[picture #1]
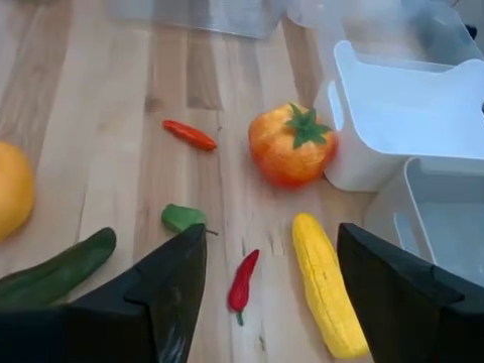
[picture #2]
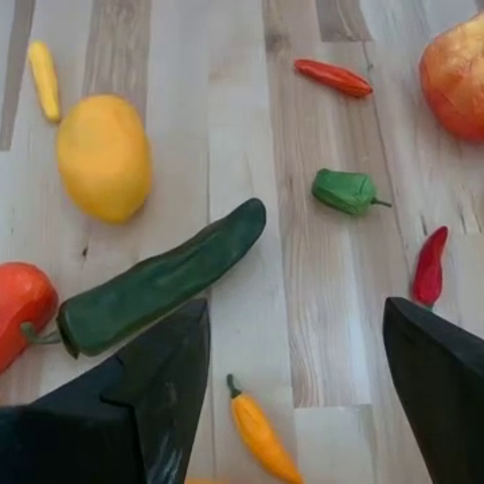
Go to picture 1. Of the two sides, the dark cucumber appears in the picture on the left.
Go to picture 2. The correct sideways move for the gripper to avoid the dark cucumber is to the right.
